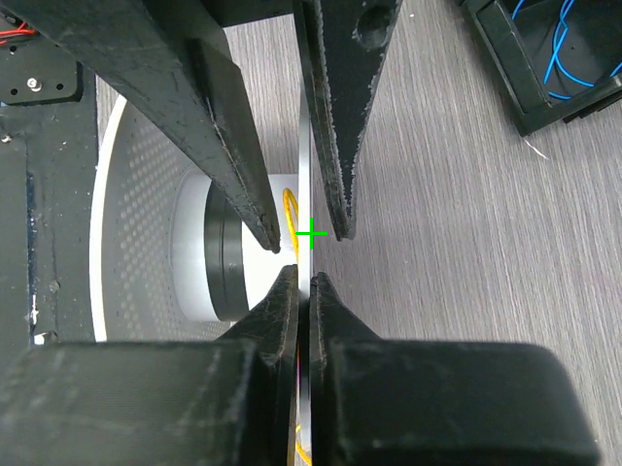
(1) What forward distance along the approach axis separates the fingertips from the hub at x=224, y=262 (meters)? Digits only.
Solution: 0.022
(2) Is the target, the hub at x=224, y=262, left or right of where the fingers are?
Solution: left
